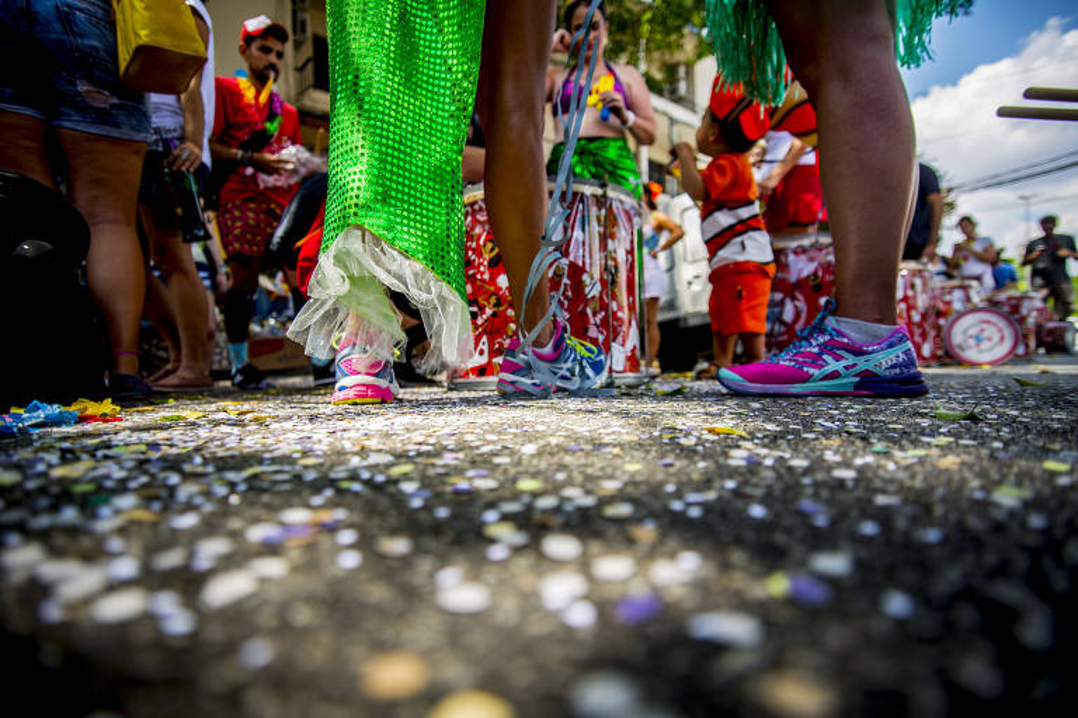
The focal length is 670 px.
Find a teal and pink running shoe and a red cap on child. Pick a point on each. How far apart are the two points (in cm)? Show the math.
Teal and pink running shoe: pixel (831, 366), depth ~ 97.9 cm
Red cap on child: pixel (739, 110), depth ~ 169.1 cm
Difference across the image ~ 64.2 cm
Depth difference = 169.1 - 97.9 = 71.2 cm
Straight-line distance = sqrt(difference across the image**2 + depth difference**2) = sqrt(64.2**2 + 71.2**2) = 95.9 cm
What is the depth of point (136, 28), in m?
1.198
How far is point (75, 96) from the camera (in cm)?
128.3
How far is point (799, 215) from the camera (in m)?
1.949
